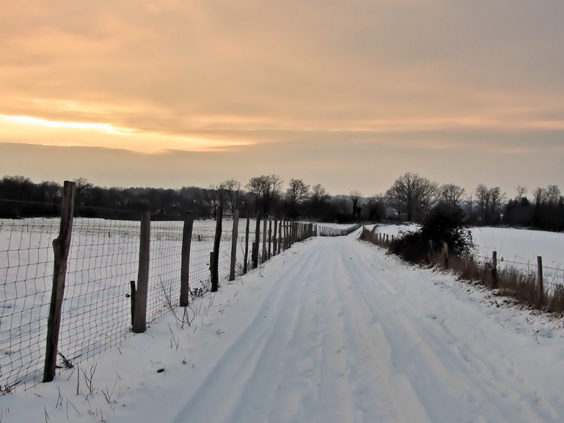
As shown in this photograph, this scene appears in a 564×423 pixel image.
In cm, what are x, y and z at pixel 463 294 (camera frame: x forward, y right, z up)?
(995, 447, -204)

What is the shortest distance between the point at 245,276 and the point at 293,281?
164 cm

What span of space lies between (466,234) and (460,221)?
2.06 feet

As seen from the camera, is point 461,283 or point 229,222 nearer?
point 461,283

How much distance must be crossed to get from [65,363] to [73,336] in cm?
348

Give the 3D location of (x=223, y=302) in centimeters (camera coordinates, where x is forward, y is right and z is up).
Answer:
(878, -122, -192)

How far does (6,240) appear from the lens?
20.3 meters

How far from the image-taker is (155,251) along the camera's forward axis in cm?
2094

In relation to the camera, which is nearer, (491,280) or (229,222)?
(491,280)

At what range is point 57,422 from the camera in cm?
357

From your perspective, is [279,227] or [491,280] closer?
[491,280]

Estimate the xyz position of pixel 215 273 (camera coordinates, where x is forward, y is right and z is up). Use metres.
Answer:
(10.20, -1.59, -1.51)

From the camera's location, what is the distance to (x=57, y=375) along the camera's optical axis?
4547 millimetres

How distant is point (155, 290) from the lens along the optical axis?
35.9ft

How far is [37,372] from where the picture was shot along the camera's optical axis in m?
4.75

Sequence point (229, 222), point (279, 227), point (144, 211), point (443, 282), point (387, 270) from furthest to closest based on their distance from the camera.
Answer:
point (229, 222) > point (279, 227) > point (387, 270) > point (443, 282) > point (144, 211)

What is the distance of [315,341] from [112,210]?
3631 millimetres

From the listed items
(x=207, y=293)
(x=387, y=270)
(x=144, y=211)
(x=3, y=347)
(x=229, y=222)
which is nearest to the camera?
(x=144, y=211)

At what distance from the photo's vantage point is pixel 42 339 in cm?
809

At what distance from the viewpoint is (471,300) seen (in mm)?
9256

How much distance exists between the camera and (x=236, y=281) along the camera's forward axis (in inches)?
470

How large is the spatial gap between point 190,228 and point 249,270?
261 inches

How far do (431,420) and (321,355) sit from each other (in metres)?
2.08
